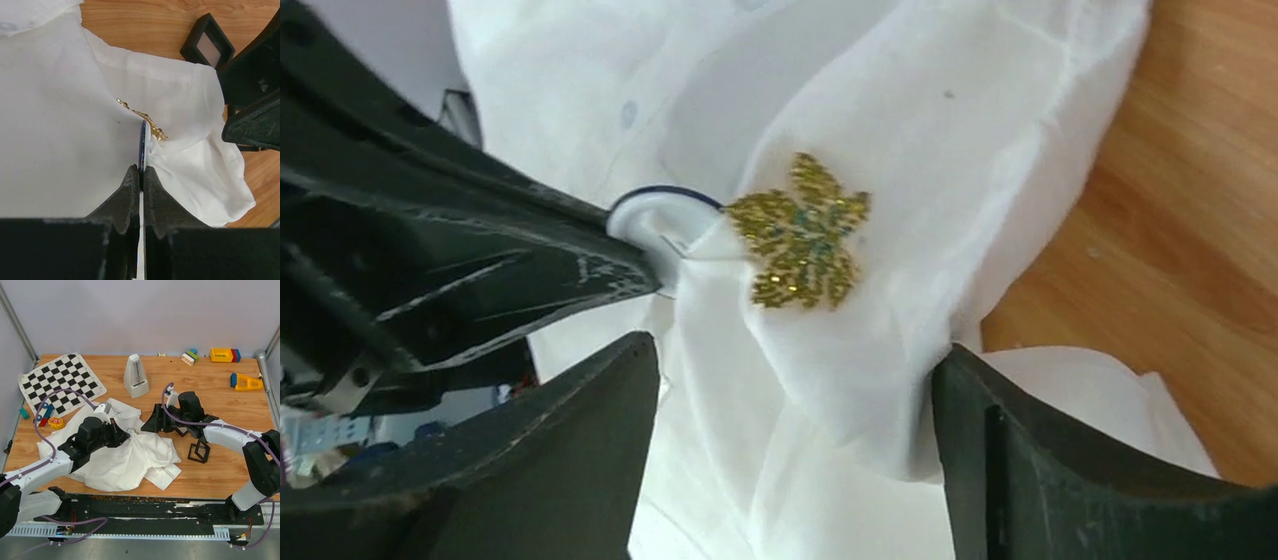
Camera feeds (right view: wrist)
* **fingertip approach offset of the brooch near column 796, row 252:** 30 mm
